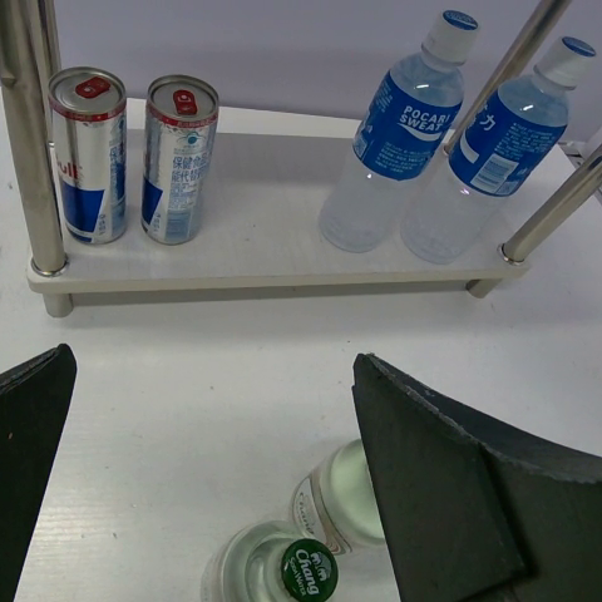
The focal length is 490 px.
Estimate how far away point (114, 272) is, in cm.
41.2
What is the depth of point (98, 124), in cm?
32.9
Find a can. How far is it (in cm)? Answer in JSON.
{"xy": [87, 94], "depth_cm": 32.8}
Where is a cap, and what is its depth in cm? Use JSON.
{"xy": [452, 36], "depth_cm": 32.3}
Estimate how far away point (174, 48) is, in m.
0.596
